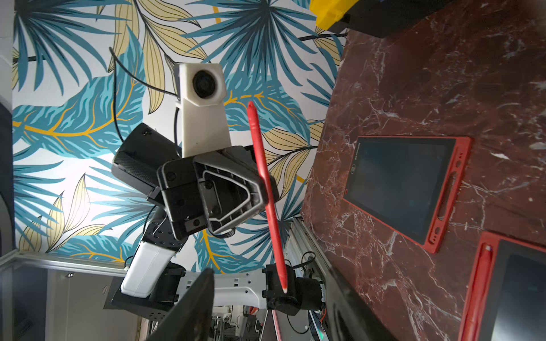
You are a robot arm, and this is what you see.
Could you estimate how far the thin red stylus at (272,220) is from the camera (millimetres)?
~119 mm
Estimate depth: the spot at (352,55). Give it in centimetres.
~54.4 cm
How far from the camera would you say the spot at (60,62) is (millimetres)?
~548 mm
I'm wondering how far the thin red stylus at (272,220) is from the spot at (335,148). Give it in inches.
~18.8 in
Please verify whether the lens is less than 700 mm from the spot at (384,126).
Yes
